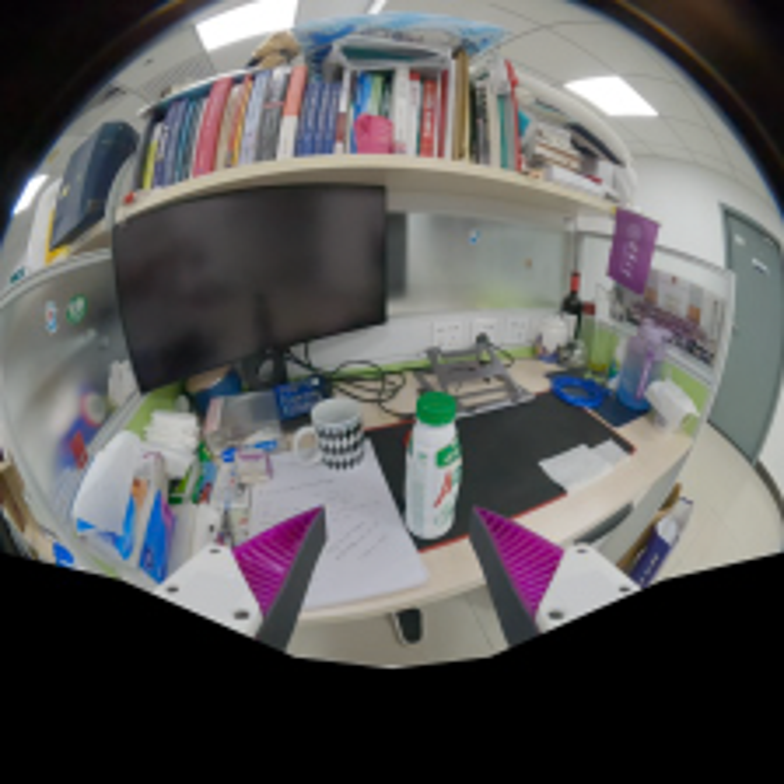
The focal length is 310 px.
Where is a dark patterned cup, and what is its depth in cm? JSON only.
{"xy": [337, 435], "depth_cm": 44.7}
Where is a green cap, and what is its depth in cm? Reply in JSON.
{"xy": [435, 411], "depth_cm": 29.9}
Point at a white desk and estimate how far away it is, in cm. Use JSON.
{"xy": [589, 484], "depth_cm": 42.5}
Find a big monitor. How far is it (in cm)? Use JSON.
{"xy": [253, 278], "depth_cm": 49.1}
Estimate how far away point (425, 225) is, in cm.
67.8
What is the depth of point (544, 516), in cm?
38.8
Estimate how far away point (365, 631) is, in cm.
98.7
